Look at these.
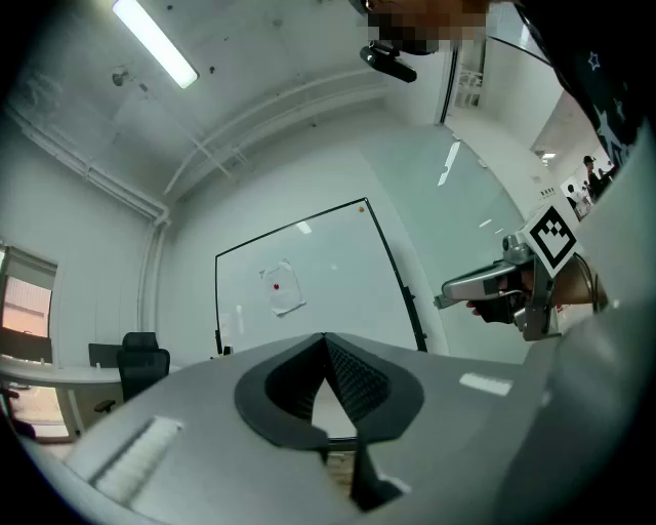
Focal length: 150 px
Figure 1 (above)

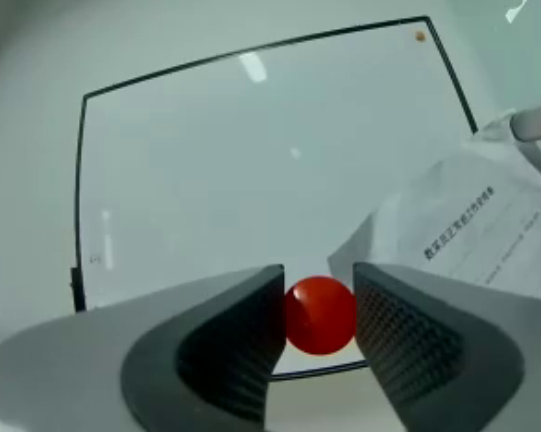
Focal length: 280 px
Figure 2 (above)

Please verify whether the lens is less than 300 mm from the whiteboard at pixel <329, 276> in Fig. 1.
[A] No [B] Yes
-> A
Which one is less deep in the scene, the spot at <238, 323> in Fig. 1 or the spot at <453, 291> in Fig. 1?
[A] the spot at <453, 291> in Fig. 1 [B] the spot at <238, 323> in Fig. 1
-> A
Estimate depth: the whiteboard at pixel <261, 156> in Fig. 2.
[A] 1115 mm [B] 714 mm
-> B
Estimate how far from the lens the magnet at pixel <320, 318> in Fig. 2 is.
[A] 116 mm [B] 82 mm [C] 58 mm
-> A
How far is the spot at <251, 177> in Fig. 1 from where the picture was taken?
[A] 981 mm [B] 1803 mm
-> B
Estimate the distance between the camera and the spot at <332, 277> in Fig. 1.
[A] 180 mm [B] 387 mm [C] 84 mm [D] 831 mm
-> D
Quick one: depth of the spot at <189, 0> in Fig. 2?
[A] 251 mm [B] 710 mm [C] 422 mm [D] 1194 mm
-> D
